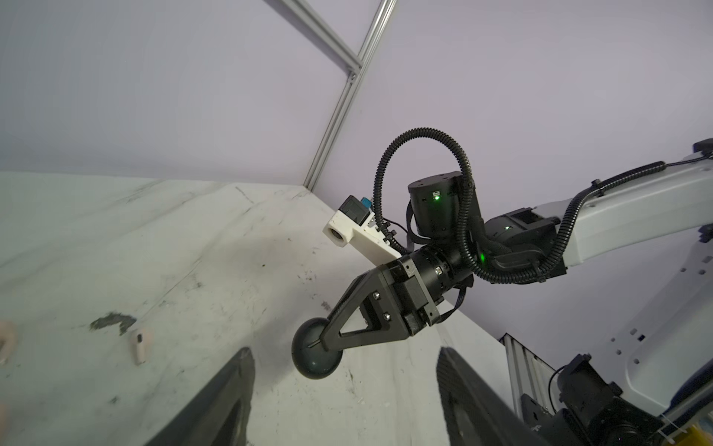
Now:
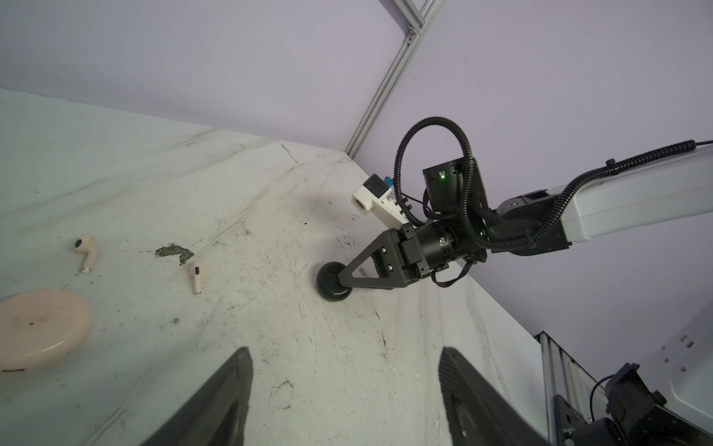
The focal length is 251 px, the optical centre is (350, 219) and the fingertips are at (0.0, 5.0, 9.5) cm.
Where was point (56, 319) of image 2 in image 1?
out of view
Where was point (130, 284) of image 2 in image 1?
[58, 368]
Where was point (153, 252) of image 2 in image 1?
[87, 325]
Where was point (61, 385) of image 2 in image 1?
out of view
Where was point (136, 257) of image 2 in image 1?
[66, 335]
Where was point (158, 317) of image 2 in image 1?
[93, 400]
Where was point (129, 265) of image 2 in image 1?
[57, 346]
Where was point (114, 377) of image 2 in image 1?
out of view
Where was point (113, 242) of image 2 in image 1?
[36, 323]
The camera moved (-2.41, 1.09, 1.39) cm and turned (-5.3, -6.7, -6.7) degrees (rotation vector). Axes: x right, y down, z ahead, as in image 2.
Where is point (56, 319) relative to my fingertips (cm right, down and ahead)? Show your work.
Match in image 1: out of view, so can't triangulate
Estimated depth ≈ 17.3 cm
Right of the camera ≈ -20.4 cm
Down from the camera ≈ 6.5 cm
From the fingertips = (right, down, depth) − fingertips = (-20.4, 6.5, 17.3) − (0.0, 5.0, 9.5) = (-20.4, 1.5, 7.8) cm
Would the fingertips close on that exact spot? no
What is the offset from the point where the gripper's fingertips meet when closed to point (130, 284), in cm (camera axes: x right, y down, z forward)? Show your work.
Match in image 1: (58, 368)
Lens distortion: small
Corrected for the turn = (58, 368) rotated by (5.3, 6.7, 6.7) degrees = (117, 296)
Parallax in x = 117 − 130 = -13 px
Pixels from centre = 117 − 350 = -233 px
Depth = (focal length × move right − pixels from centre × move ahead) ÷ parallax = (251 × (-2.41) − (-233) × 1.39) ÷ (-13) = (-604.91 − (-323.87)) ÷ (-13) = -281.04 ÷ (-13) = 21.6 cm
Right of the camera ≈ -19.0 cm
Down from the camera ≈ 5.3 cm
From the fingertips = (right, down, depth) − fingertips = (-19.0, 5.3, 21.6) − (0.0, 5.0, 9.5) = (-19.0, 0.3, 12.1) cm
Would the fingertips close on that exact spot? no
